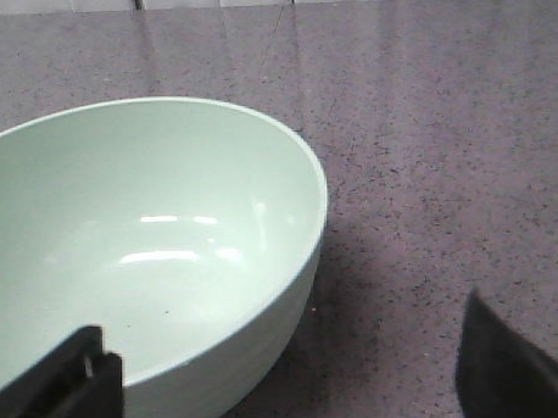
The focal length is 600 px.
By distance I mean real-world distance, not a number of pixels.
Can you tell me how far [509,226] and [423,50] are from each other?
27.2 cm

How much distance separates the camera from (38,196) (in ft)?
1.08

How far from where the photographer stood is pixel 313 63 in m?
0.58

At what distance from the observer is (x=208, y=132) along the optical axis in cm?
33.0

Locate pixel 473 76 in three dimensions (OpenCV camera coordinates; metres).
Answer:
(0.172, -0.117, 0.532)

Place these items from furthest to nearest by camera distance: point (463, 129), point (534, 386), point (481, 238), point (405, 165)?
point (463, 129), point (405, 165), point (481, 238), point (534, 386)

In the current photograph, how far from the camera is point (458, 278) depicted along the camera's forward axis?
13.33 inches

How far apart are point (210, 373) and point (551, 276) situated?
220mm

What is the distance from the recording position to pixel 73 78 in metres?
0.61

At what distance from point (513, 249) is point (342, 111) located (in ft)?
0.66

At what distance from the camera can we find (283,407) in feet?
0.93

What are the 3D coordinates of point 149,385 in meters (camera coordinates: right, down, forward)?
(-0.040, 0.054, 0.185)

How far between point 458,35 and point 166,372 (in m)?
0.52

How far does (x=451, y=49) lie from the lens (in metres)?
0.58

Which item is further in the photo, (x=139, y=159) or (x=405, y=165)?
(x=405, y=165)

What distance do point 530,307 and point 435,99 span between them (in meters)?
0.24

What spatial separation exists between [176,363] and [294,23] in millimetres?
551

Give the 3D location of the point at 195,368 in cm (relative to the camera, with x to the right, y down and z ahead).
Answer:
(-2.6, 5.0, 19.1)

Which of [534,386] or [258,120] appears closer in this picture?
[534,386]

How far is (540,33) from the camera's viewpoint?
0.59 metres

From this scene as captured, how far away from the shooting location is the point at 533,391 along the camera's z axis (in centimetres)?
8.7

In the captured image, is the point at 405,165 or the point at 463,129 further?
the point at 463,129

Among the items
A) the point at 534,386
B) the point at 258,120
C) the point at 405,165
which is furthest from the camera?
the point at 405,165
